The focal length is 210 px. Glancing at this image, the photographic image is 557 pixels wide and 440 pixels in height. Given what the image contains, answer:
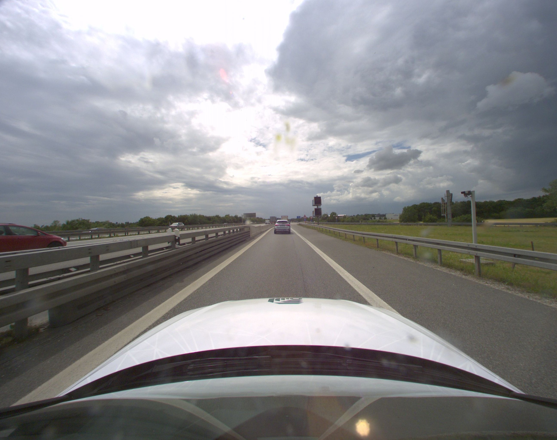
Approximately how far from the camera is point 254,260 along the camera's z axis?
26.4 feet

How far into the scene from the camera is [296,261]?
7.70 metres

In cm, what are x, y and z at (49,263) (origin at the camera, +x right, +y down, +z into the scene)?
(-324, 62, 290)

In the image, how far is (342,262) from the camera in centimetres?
745

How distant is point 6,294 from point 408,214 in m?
71.8

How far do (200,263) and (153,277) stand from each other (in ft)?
8.16

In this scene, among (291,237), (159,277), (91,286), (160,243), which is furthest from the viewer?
(291,237)

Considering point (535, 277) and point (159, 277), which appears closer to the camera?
point (159, 277)

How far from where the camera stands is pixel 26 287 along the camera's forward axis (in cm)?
279

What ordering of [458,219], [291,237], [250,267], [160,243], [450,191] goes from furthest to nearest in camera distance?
[458,219]
[450,191]
[291,237]
[250,267]
[160,243]

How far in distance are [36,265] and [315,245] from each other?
438 inches

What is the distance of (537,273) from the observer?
21.2 ft

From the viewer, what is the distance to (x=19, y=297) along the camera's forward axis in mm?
2384

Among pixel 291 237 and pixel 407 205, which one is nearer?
pixel 291 237

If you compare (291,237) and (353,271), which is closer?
(353,271)

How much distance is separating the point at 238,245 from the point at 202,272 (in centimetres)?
678

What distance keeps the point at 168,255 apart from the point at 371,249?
8.73 m

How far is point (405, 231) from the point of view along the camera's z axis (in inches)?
1063

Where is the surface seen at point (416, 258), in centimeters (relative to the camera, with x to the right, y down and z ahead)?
(502, 146, 776)

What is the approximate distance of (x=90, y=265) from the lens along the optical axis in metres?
3.75

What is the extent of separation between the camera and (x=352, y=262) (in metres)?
7.27

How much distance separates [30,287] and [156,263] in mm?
2452

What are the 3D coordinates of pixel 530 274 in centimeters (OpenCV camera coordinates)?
(713, 159, 599)
